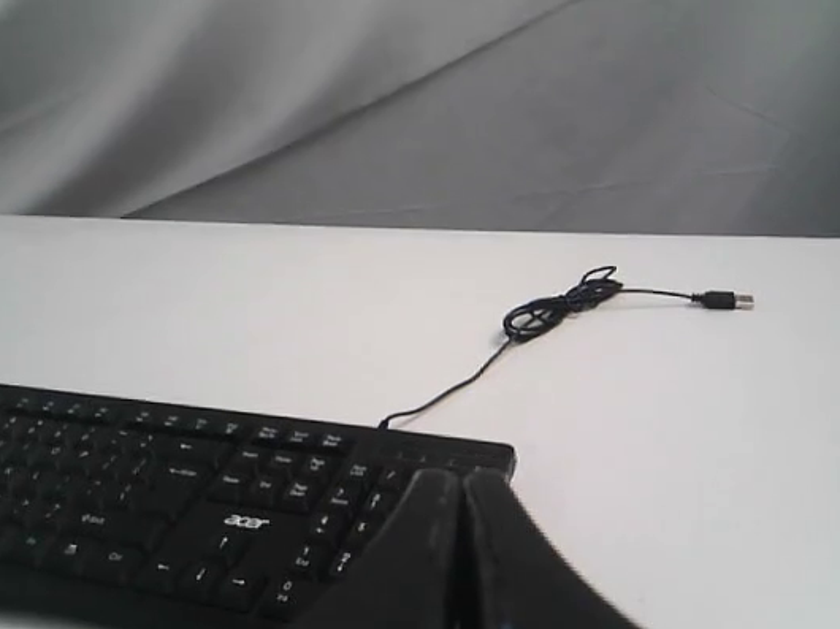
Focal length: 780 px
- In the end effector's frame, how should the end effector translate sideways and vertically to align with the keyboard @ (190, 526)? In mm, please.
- 121 millimeters to the left, 134 millimeters down
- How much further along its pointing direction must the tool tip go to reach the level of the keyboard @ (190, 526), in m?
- 0.219 meters
